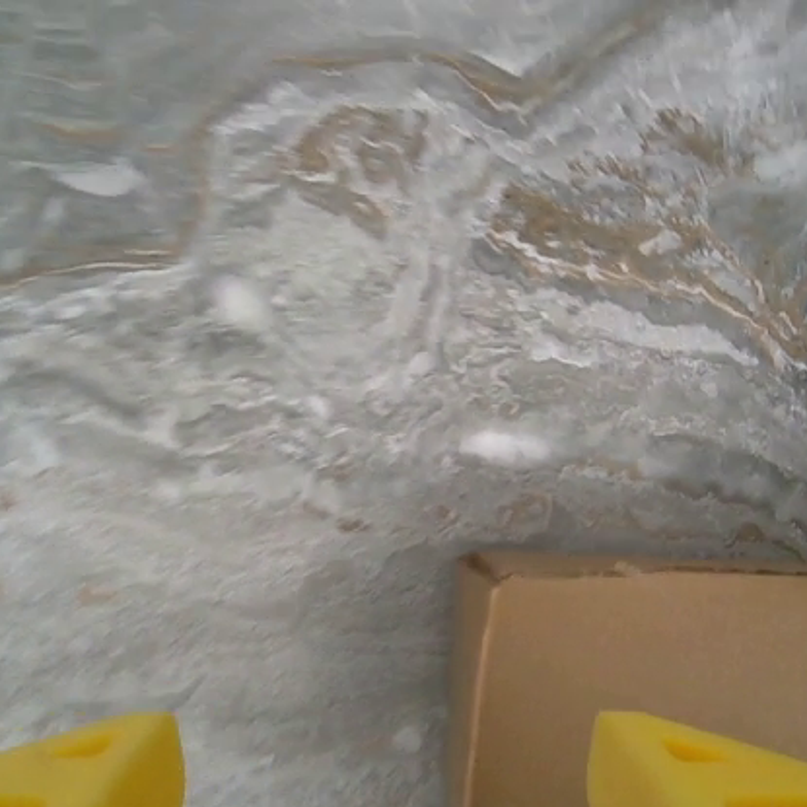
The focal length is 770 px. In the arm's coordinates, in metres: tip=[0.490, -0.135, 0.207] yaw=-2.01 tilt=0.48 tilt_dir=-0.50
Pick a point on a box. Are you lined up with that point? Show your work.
Box: pixel (716, 681)
Where the gripper would land: (369, 580)
Offset right in the picture ≈ 0.127 m
Offset up in the picture ≈ -0.038 m
Picture right, in the arm's axes = (cos(yaw), sin(yaw)) = (cos(-2.01), sin(-2.01)) = (-0.425, -0.905)
Picture up, in the arm's axes = (-sin(yaw), cos(yaw)) = (0.905, -0.425)
Move = offset right · picture right + offset up · picture up = 0.127 · (-0.425, -0.905) + (-0.038) · (0.905, -0.425) = (-0.088, -0.099) m
New position = tip + move = (0.490, -0.135) + (-0.088, -0.099) = (0.402, -0.234) m
Distance to move = √((-0.088)² + (-0.099)²) = 0.132 m
Lined up (within 0.02 m)? 0.132 ≥ 0.02, so no
